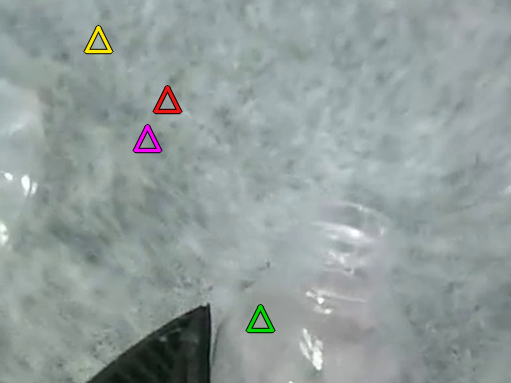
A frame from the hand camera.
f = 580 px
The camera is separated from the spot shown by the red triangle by 120 millimeters.
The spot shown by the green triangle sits 127 millimeters from the camera.
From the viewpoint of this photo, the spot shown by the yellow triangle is 117 millimeters away.
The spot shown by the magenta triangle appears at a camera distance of 123 millimeters.
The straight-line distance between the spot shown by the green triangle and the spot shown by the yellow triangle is 66 millimeters.
